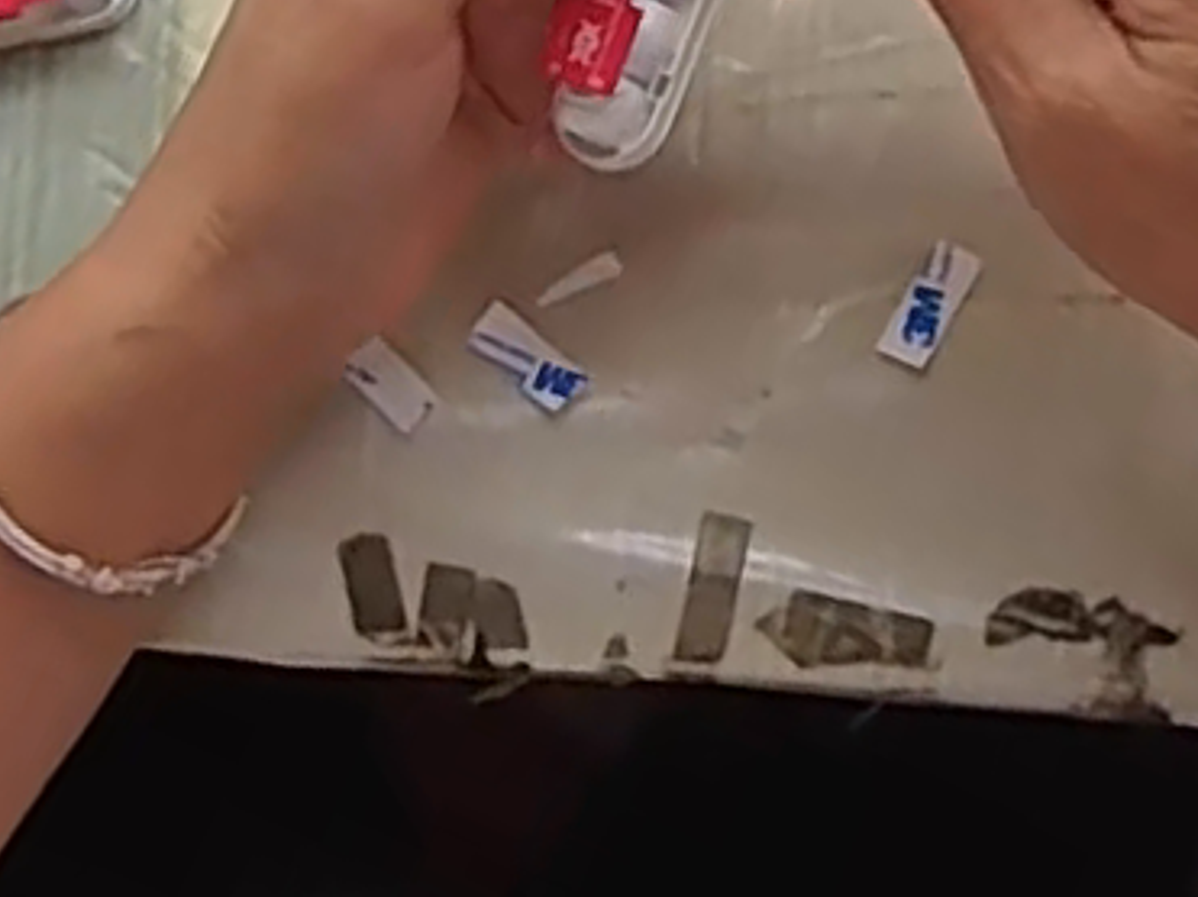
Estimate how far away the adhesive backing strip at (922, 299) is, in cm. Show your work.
Edge pixels: (962, 247), (896, 367)
Physical size ≈ 2.8 cm
Size in pixels = √((962 - 896)² + (367 - 247)²) = 137 px
Focal length ≈ 1830 px
Distance from the camera = focal length × physical size / size in pixels = 1830 × 2.8 / 137 = 37.4 cm
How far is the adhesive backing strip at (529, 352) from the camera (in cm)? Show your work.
Edge pixels: (479, 317), (576, 404)
Physical size ≈ 2.6 cm
Size in pixels = √((576 - 479)² + (404 - 317)²) = 130 px
Distance from the camera = focal length × physical size / size in pixels = 1830 × 2.6 / 130 = 36.6 cm
